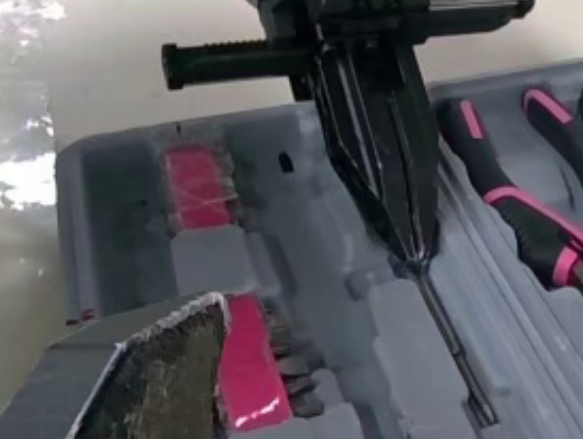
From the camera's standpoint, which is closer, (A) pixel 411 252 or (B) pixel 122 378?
(B) pixel 122 378

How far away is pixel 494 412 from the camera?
21.2 centimetres

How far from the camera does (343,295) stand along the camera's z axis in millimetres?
253

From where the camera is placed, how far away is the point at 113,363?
7.5cm

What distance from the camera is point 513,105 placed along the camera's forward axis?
31.4 cm

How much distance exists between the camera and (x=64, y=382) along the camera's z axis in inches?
2.85

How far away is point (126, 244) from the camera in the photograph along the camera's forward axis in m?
0.279

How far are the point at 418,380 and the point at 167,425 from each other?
0.481 ft

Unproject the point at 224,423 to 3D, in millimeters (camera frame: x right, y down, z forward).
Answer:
(-17, 52, 215)

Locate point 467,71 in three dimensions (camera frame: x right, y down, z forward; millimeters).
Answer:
(77, -65, 360)

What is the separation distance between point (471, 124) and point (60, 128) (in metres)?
0.165

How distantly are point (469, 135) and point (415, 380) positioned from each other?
109 mm

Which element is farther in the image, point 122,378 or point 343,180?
point 343,180

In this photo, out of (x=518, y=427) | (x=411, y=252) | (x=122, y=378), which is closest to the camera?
(x=122, y=378)

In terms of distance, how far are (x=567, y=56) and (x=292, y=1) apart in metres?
0.158

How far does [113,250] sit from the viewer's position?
0.278 m

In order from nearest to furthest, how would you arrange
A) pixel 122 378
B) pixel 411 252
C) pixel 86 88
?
pixel 122 378, pixel 411 252, pixel 86 88

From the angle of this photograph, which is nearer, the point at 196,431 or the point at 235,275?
the point at 196,431

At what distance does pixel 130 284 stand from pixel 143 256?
0.48 inches

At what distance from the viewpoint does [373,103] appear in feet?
0.853

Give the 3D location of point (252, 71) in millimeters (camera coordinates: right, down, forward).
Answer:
(-12, -47, 277)

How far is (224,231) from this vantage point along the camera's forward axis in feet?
0.879

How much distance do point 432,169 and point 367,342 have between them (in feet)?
0.194
